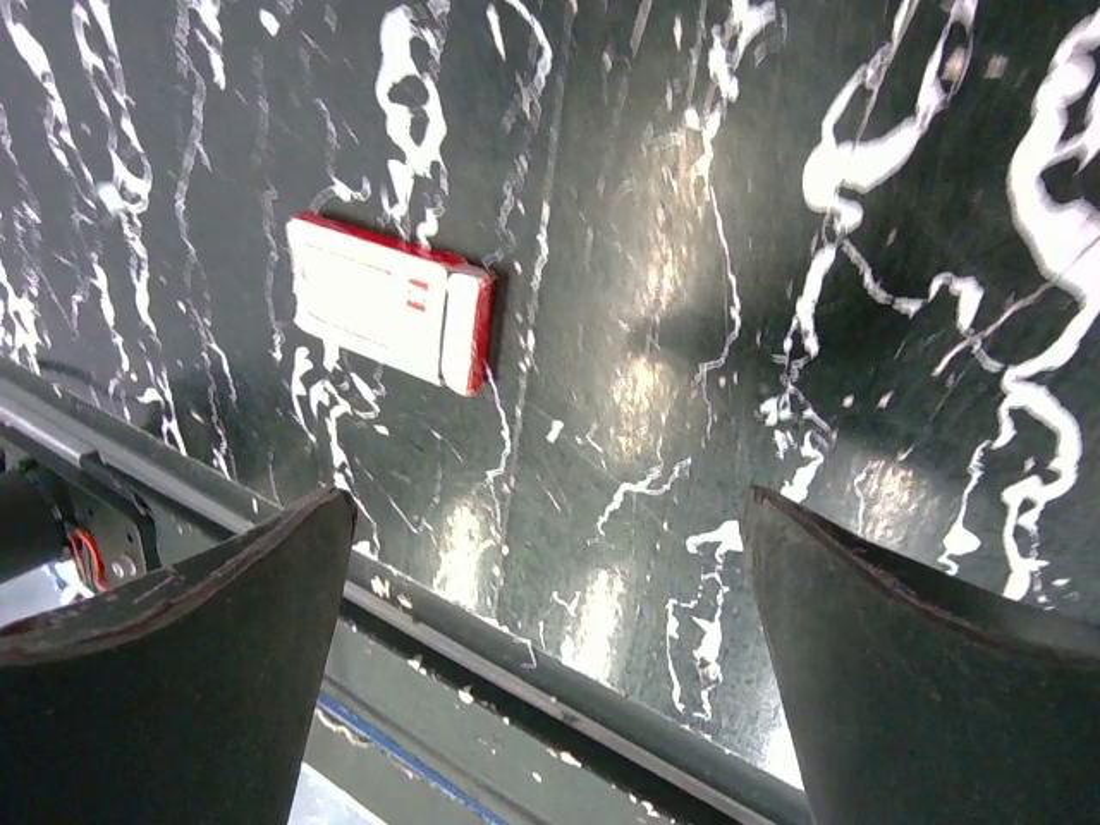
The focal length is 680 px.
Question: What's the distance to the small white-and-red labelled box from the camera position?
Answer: 0.215 meters

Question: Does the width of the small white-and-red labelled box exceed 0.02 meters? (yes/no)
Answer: Yes

